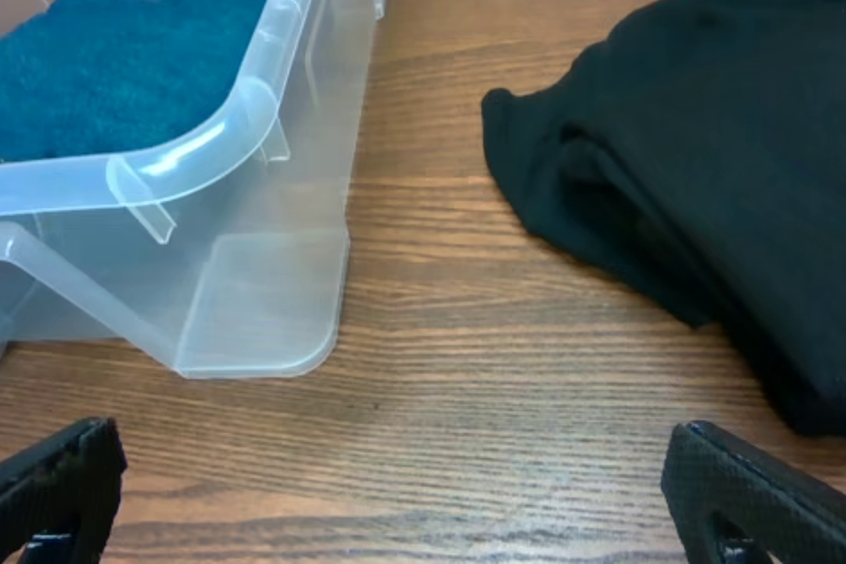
lateral delta fingertips to the container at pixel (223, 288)
A. 62 mm left
B. 62 mm right
-> A
How much does the wrist need to advance for the fingertips to be even with the container?
A. 61 mm
B. 115 mm
-> B
